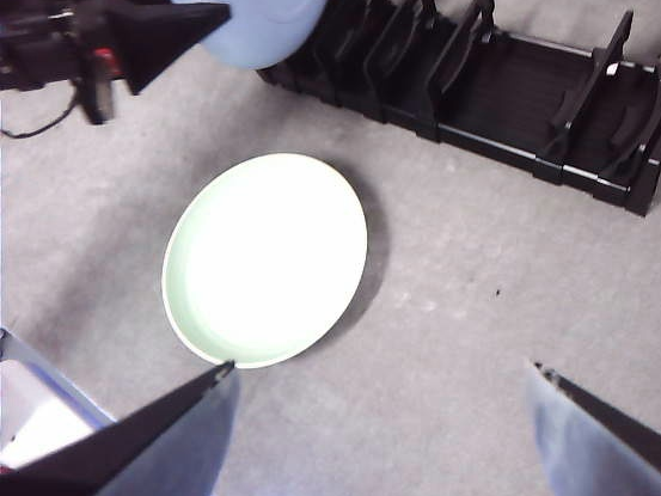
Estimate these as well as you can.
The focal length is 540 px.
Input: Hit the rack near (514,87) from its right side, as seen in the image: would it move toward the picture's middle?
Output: yes
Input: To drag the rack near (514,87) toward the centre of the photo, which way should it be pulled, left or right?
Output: left
